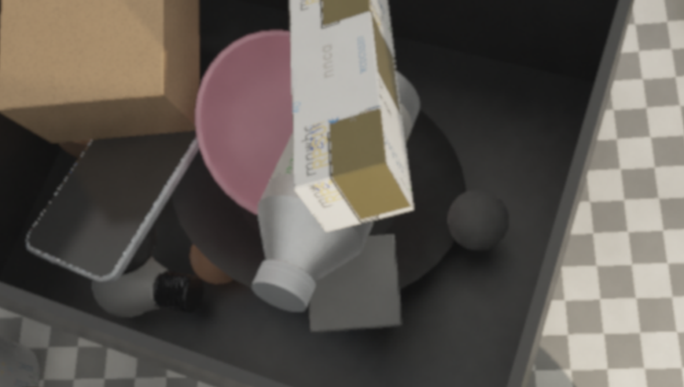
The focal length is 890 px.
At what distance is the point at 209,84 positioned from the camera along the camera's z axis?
1.846 ft

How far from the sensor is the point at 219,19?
0.721 metres

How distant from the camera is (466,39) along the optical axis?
653 mm

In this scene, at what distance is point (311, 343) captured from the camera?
61.7 cm

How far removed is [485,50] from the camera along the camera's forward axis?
0.659 metres

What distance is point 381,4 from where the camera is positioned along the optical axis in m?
0.486

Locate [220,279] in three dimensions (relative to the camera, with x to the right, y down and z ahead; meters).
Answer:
(-0.084, 0.059, 0.618)

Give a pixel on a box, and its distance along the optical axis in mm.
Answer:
(344, 74), 432 mm

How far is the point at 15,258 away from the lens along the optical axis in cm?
67.7

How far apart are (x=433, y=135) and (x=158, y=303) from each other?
230 millimetres

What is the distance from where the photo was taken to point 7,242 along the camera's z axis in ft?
2.206

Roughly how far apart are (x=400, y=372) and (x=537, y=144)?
0.190 meters

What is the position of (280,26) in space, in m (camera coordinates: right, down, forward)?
(-0.049, -0.134, 0.709)
